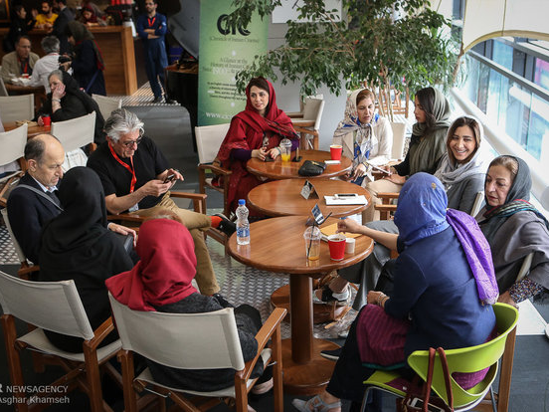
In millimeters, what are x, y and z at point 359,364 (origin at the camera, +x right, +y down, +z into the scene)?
(378, 705, 2714)

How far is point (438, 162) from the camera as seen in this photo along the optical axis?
441 centimetres

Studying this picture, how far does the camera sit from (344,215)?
3713 mm

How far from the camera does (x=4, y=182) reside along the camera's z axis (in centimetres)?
555

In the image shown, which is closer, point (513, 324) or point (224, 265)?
point (513, 324)

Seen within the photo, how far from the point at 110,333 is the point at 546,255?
216cm

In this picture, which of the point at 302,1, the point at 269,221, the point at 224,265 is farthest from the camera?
the point at 302,1

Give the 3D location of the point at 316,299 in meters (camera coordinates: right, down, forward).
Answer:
(0.30, 0.65, 4.27)

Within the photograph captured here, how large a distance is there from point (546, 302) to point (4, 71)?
777 centimetres

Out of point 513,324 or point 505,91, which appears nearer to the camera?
point 513,324

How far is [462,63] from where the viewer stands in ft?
26.5

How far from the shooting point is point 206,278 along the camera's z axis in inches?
162

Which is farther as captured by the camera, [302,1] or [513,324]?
[302,1]

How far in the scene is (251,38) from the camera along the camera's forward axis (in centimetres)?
657

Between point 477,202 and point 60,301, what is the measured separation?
246 cm

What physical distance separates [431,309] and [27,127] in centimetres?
426

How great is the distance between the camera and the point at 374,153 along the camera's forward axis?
16.4 ft

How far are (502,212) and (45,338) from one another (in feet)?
8.00

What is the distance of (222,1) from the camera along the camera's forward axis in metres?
6.60

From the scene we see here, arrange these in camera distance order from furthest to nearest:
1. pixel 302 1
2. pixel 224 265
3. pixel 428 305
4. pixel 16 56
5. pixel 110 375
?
pixel 16 56
pixel 302 1
pixel 224 265
pixel 110 375
pixel 428 305

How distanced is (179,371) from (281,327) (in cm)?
149

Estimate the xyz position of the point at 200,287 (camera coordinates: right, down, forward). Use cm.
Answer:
(-50, 55, 413)

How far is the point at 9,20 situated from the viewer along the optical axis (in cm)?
1416
